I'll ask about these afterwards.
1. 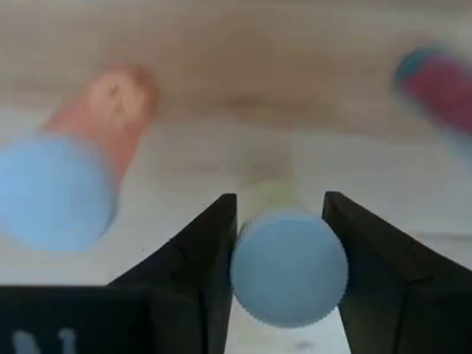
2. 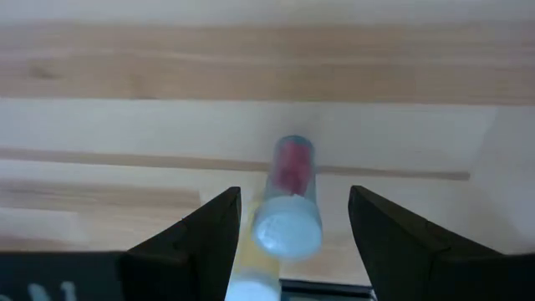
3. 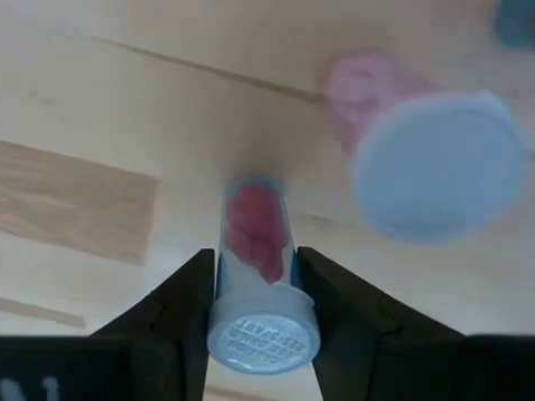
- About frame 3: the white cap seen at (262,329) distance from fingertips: 3.2 cm
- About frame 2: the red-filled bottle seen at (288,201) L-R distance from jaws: left: 0.4 cm
